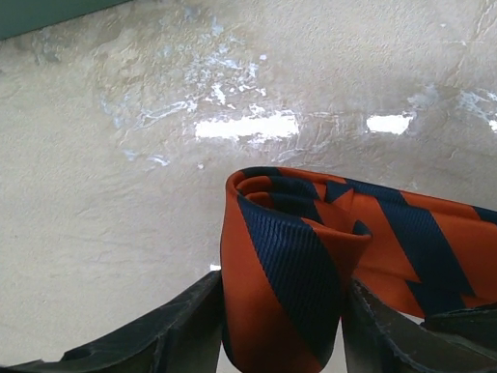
What lateral offset do the fingertips have to make up to be aligned with the green box at (x=21, y=9)? (in cm) No need to be exact.
left: 13
